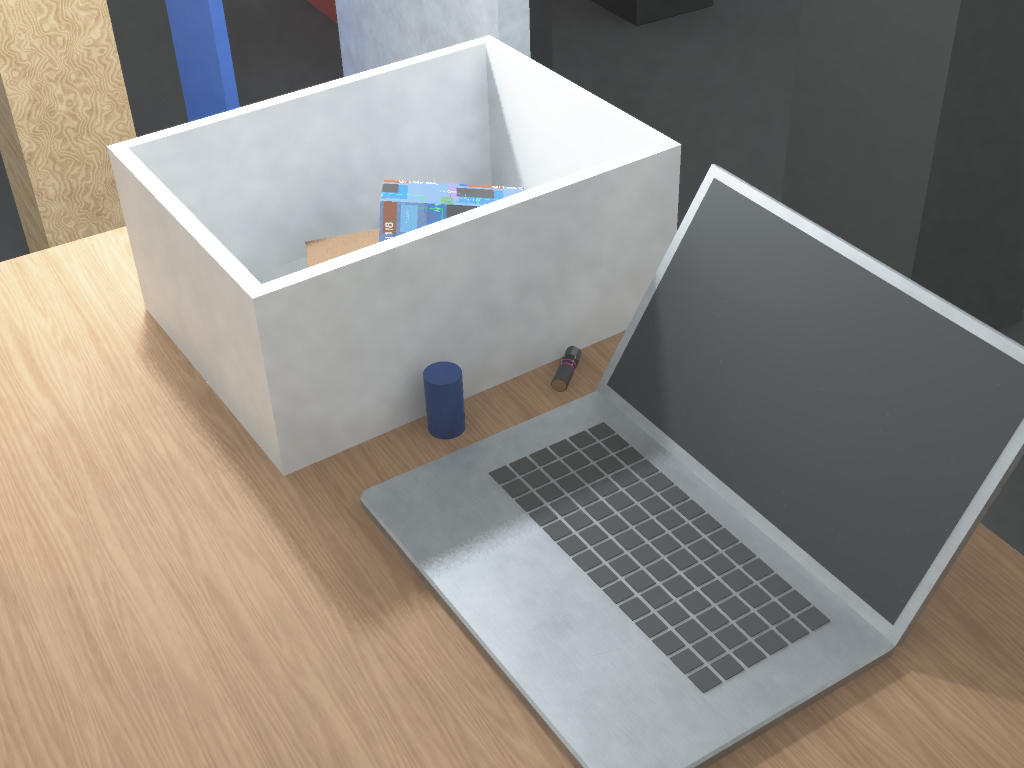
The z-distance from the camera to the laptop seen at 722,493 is 101 centimetres.
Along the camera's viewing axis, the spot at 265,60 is 398 centimetres out.
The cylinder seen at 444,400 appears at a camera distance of 106 centimetres.
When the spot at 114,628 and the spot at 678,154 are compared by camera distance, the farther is the spot at 678,154.
